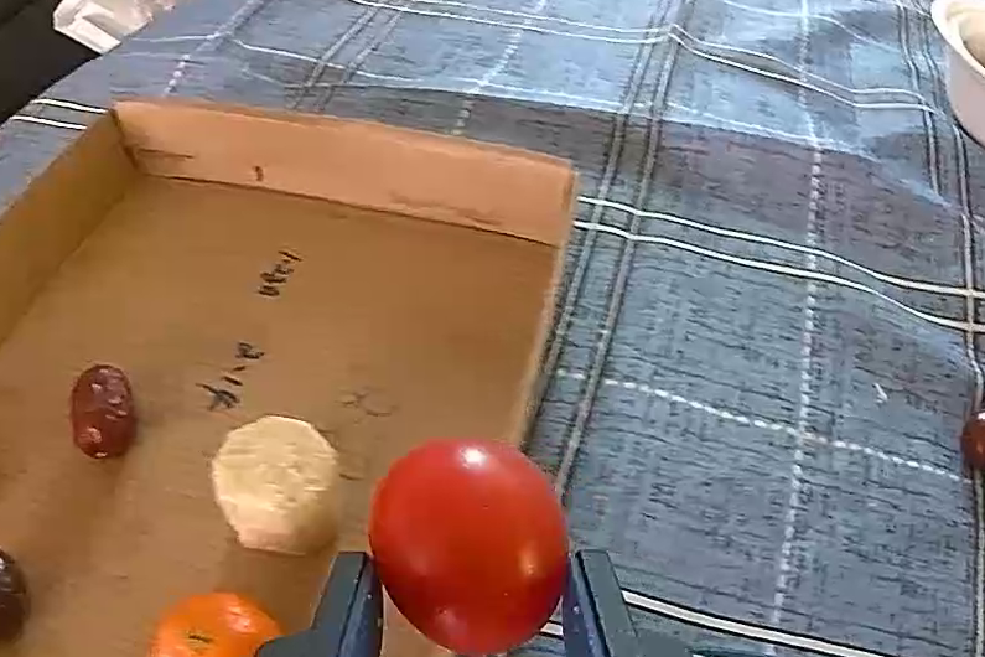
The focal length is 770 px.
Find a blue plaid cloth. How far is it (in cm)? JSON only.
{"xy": [799, 283], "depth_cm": 26.8}
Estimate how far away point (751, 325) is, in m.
0.259
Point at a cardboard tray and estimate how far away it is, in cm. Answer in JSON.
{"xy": [385, 272], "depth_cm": 27.3}
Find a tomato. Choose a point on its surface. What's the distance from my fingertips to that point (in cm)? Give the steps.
Where the fingertips would meet: pixel (467, 575), depth: about 13.1 cm
Tomato: pixel (468, 534), depth: about 10.9 cm
Ahead = object depth - fingertip depth = 10.9 - 13.1 = -2.2 cm
Right of the fingertips: about 0.0 cm
Down from the fingertips: about -1.2 cm
Distance = sqrt(ahead^2 + right^2 + down^2) = sqrt((-2.2)^2 + 0.0^2 + (-1.2)^2) = 2.5 cm
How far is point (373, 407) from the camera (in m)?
0.237
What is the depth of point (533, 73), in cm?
35.5
